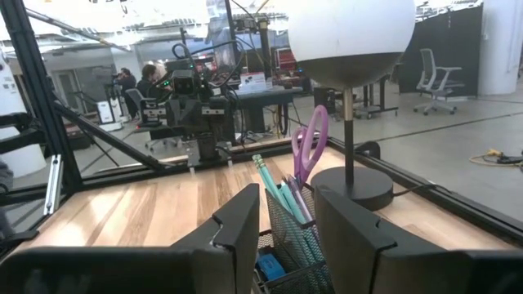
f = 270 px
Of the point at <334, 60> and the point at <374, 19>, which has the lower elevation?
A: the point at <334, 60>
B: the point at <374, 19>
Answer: A
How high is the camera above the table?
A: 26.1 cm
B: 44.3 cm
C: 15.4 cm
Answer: A
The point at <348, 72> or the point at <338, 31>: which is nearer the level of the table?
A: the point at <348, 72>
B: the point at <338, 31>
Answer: A
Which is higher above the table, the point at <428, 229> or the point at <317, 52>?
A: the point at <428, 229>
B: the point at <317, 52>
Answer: B
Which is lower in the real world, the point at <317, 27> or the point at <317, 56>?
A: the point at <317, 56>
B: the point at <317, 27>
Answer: A
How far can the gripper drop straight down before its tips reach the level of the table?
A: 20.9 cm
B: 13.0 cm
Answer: A
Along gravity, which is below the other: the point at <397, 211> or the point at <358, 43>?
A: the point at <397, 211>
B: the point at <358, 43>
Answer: A
